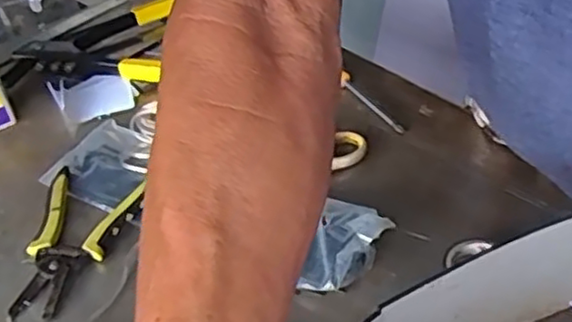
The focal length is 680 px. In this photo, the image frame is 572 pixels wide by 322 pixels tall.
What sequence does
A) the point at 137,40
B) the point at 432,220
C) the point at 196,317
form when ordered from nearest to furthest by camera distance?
1. the point at 196,317
2. the point at 432,220
3. the point at 137,40

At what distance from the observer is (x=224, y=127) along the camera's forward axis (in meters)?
0.267

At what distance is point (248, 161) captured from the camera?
0.267 meters

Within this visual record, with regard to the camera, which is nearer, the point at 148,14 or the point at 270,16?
the point at 270,16

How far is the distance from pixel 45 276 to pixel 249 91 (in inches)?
14.46

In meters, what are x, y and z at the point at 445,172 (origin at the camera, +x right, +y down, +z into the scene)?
(0.146, 0.011, 0.622)

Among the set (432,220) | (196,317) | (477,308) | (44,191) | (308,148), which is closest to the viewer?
(196,317)

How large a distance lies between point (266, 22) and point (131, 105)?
0.492 metres

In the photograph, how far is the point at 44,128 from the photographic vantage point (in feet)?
2.474

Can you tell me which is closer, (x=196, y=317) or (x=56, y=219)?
(x=196, y=317)

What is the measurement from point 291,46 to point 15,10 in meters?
1.035

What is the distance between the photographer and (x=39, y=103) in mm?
781

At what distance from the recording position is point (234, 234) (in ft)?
0.833

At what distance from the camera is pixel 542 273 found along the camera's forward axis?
14.52 inches

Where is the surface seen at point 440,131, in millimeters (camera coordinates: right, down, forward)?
(153, -30, 670)

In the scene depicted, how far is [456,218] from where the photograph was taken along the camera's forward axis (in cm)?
57.1

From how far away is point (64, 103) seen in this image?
745 millimetres

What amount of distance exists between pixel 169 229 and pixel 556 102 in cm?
20.3

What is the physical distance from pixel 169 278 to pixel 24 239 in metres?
0.414

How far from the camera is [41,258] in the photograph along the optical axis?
58.0 cm

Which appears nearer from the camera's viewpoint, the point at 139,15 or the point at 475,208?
the point at 475,208

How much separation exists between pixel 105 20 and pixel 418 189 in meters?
0.517

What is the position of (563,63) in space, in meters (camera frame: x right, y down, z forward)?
(0.126, -0.044, 0.307)
